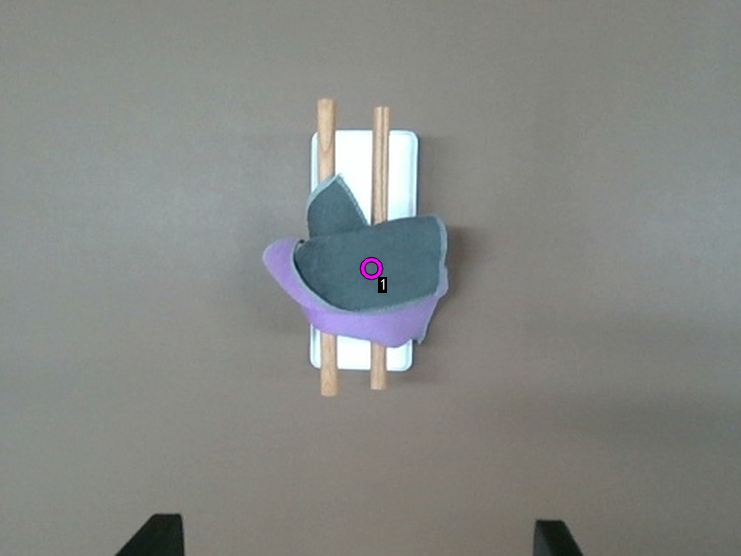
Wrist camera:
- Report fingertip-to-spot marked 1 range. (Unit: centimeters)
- Approx. 34.2 cm.
